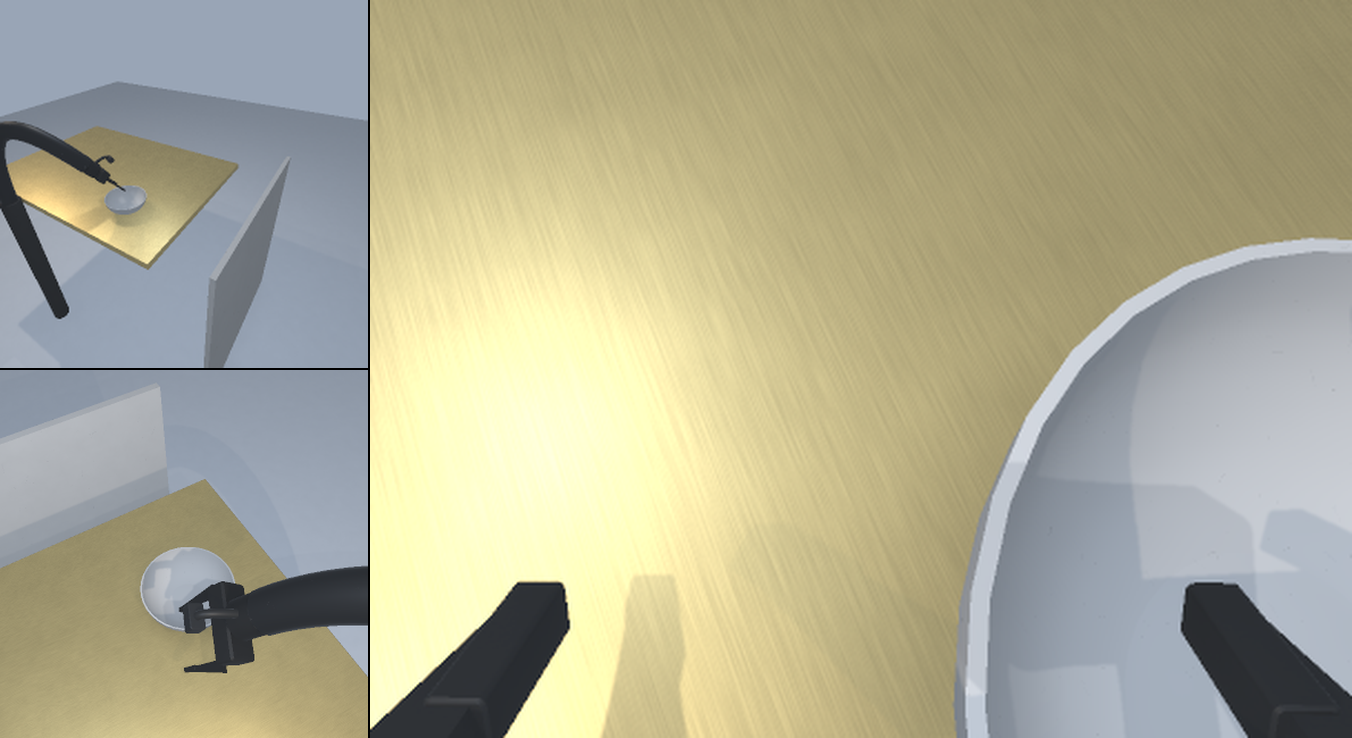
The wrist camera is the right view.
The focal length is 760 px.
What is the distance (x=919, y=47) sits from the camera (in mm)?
237

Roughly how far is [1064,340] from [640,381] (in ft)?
0.36

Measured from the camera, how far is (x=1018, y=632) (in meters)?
0.15

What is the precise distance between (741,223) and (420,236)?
7.9 centimetres

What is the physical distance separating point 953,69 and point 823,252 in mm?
80

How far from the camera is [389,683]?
0.483 feet

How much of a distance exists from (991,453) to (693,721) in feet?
0.30

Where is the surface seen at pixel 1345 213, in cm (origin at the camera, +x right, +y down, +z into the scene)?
(15.2, -4.8, 24.1)

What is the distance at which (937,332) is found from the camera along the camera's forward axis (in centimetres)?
19.9

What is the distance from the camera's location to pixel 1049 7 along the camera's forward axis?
25.4 cm

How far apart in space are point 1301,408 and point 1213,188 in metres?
0.08

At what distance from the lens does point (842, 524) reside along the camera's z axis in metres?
0.18

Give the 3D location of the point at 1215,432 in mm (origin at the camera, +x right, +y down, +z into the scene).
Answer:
(85, 15, 184)

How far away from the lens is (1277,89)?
258 millimetres

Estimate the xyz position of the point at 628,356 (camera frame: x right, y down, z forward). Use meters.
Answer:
(-0.056, -0.003, 0.181)

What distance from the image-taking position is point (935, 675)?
0.17m

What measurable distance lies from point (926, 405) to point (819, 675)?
6.8cm

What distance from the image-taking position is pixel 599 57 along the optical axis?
0.702 ft
